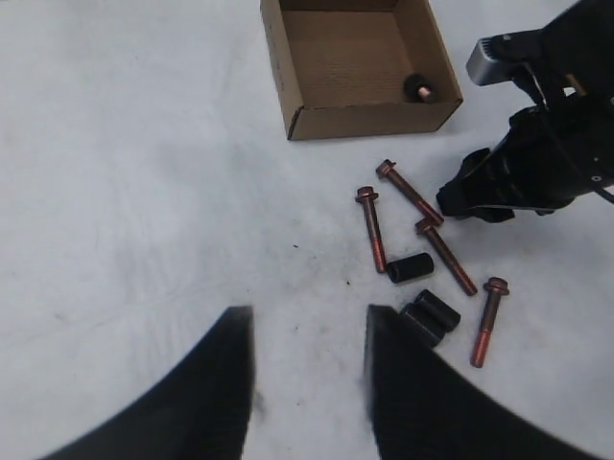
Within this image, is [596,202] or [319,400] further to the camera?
[596,202]

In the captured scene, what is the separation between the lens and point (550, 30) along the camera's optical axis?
25.3 cm

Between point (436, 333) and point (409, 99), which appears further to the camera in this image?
point (409, 99)

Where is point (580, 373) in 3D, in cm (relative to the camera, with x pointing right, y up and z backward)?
(22.4, -13.4, -39.2)

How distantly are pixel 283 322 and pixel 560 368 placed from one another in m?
0.231

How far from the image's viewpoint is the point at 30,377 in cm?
31.0

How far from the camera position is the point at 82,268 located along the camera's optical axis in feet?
1.126

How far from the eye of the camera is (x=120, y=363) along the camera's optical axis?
1.065ft

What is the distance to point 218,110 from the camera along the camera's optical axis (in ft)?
1.376

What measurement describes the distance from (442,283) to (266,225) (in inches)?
6.11

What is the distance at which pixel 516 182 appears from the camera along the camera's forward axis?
0.322 m

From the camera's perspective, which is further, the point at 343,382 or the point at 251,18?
the point at 251,18

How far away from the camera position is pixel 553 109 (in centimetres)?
27.0

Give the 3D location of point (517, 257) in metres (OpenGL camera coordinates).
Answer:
(0.186, -0.042, -0.423)

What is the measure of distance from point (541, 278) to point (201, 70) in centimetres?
35.5

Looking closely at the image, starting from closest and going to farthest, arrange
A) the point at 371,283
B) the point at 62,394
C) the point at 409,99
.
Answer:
the point at 62,394 → the point at 371,283 → the point at 409,99

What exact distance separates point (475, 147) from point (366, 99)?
0.380 ft

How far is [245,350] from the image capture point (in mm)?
102

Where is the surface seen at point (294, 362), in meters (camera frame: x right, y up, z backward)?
(-0.010, -0.112, -0.348)

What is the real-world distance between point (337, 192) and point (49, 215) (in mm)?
225

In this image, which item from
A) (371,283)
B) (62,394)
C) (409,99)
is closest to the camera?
(62,394)

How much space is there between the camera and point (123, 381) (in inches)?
12.61

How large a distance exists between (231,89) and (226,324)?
0.358 m
